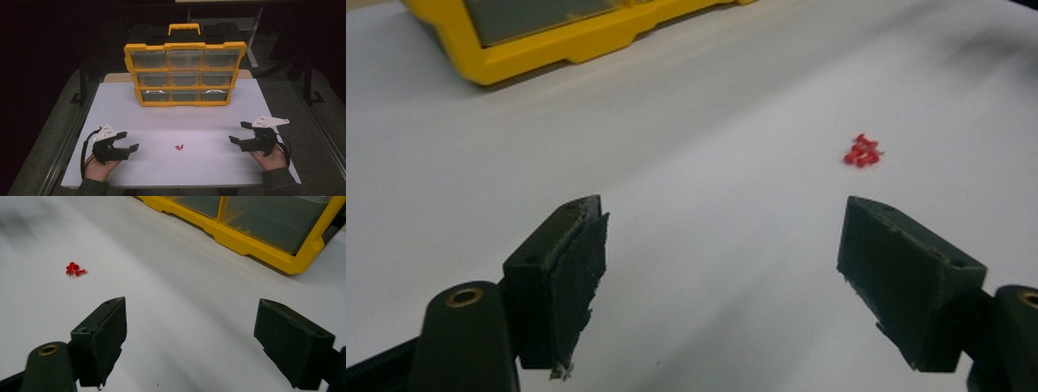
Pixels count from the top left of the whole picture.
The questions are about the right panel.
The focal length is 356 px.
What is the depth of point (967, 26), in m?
0.38
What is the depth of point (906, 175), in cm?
23.7
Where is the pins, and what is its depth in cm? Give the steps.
Position in the image: (863, 153)
Edge pixels: (852, 146), (877, 161)
Apparent span = sqrt((877 - 852)**2 + (161 - 146)**2) = 29 px
Real span ~ 1.9 cm
Depth = focal length * real span / apparent span = 356 * 1.9 / 29 = 23.3 cm
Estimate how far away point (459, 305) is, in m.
0.06
